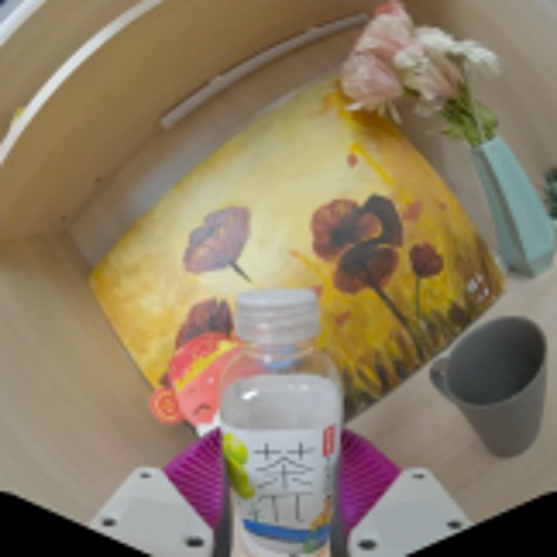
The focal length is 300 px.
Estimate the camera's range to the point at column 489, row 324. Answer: 201 millimetres
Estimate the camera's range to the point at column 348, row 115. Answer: 364 millimetres
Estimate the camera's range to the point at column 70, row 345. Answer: 302 millimetres
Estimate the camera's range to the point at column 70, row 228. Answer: 432 millimetres
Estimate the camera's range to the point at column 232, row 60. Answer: 344 millimetres
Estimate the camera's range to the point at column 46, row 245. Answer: 358 millimetres
